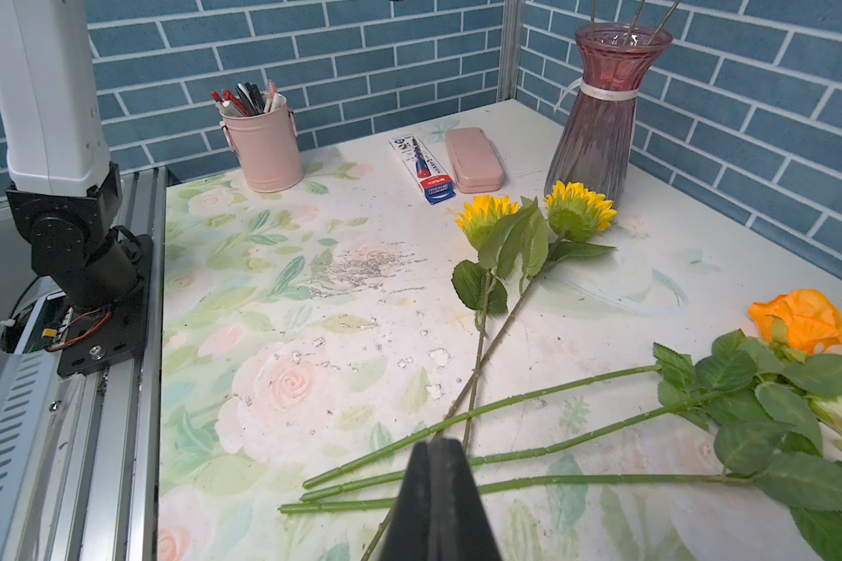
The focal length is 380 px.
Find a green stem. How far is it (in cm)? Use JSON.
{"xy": [342, 506], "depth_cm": 28.2}
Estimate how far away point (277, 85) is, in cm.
67.1
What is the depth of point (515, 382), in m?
0.356
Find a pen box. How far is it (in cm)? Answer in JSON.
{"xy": [424, 168], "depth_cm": 60.7}
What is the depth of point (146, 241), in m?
0.502
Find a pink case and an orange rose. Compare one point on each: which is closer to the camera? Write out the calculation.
Pink case: at (476, 168), depth ≈ 58.1 cm
Orange rose: at (812, 320), depth ≈ 33.9 cm
Compare the depths: 33.9 < 58.1
Answer: orange rose
